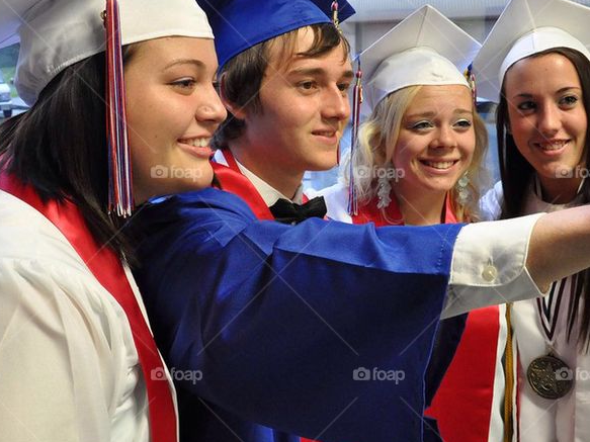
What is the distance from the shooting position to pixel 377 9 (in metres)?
2.29

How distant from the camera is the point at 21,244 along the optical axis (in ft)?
2.87

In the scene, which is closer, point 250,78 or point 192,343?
point 192,343

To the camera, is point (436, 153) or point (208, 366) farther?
point (436, 153)

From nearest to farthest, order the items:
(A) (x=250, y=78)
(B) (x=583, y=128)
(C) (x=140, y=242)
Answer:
1. (C) (x=140, y=242)
2. (A) (x=250, y=78)
3. (B) (x=583, y=128)

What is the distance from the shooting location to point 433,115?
1.68 meters

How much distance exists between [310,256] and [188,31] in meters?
0.35

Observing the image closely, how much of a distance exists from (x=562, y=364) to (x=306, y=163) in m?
0.68

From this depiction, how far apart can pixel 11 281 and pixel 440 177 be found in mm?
1050

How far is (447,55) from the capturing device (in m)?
1.80

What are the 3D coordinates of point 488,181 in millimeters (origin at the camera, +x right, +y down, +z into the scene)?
(499, -102, 1961)

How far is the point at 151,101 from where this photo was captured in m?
0.99

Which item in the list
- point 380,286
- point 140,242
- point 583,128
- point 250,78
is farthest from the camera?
point 583,128

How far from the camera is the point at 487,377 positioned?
1.52 meters

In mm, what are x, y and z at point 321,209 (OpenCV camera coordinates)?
(48, -20, 1399)

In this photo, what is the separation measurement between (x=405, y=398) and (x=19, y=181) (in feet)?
1.75

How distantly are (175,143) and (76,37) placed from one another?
181 mm

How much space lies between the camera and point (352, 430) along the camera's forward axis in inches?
38.2

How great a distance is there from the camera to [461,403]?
152 centimetres

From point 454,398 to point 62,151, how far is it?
3.03 ft

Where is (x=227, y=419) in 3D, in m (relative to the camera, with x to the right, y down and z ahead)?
(-0.09, 0.28, 1.10)

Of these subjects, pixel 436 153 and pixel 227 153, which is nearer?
pixel 227 153

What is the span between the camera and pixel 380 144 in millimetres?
1745
